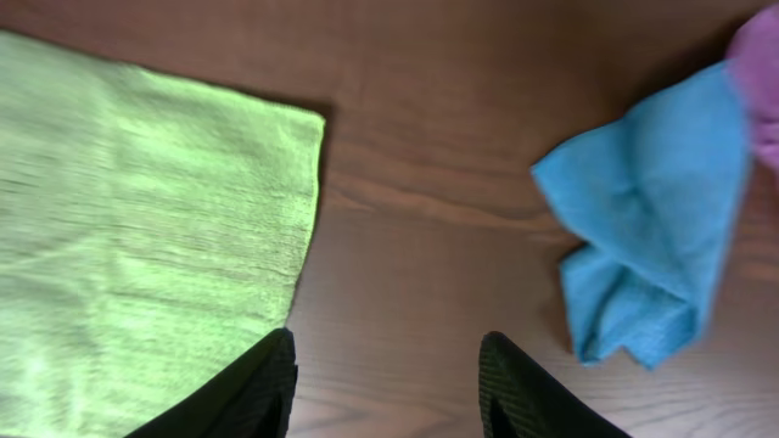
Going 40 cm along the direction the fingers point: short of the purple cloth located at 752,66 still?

no

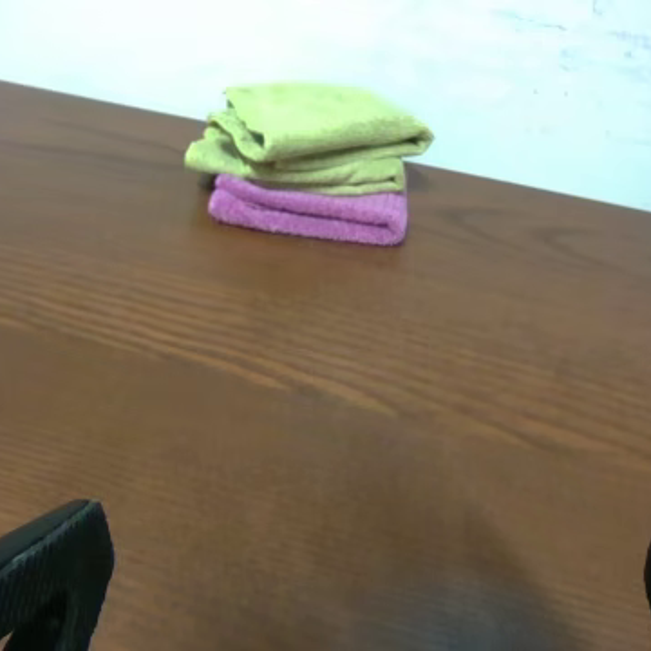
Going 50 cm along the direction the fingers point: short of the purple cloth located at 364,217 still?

no

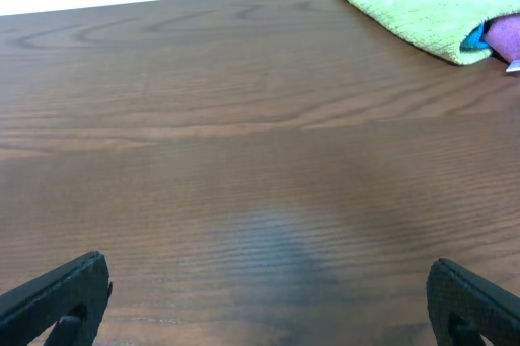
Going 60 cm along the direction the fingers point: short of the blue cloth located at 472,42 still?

no

